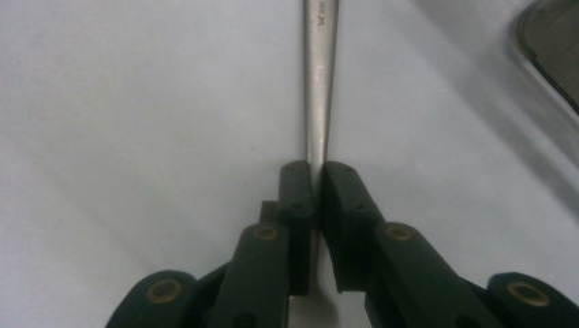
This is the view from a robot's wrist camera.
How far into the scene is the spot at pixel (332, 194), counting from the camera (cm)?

8 cm

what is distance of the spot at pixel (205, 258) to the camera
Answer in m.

0.11 m

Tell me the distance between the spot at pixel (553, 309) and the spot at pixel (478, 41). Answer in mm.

93 mm

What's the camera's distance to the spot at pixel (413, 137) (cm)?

11 cm

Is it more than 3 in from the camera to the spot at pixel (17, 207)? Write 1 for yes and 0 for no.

1

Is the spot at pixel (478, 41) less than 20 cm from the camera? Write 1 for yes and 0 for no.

1

